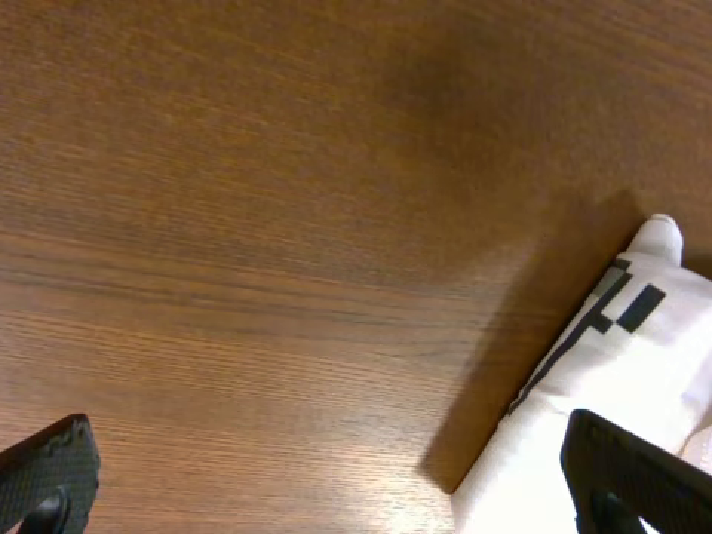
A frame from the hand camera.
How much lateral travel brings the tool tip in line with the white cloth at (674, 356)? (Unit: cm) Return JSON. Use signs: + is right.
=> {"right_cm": 18.6}
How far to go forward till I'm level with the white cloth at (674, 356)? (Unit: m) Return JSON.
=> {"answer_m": 0.142}
